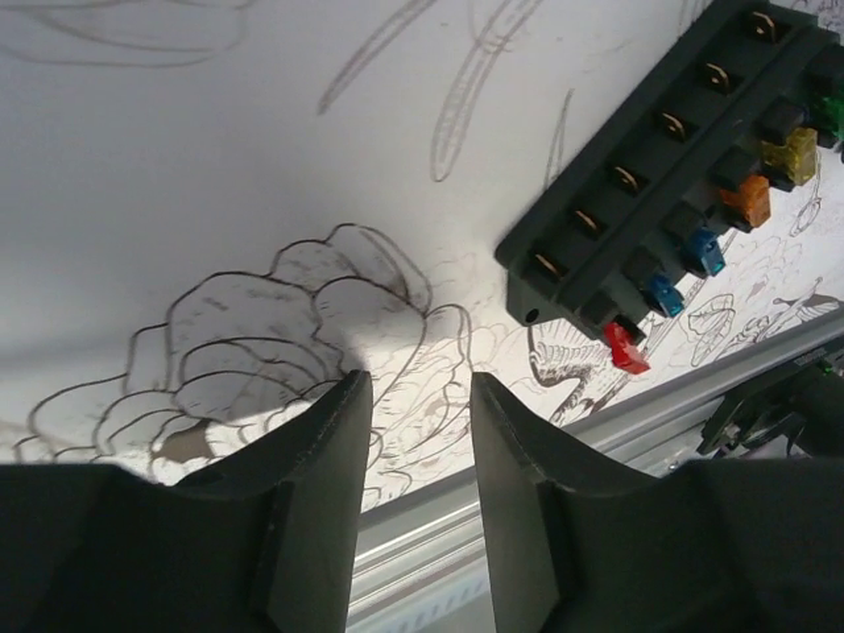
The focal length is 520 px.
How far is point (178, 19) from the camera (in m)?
0.078
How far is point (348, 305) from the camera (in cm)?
13.2
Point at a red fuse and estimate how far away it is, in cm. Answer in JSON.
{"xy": [628, 359], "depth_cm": 13.8}
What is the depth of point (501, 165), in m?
0.129
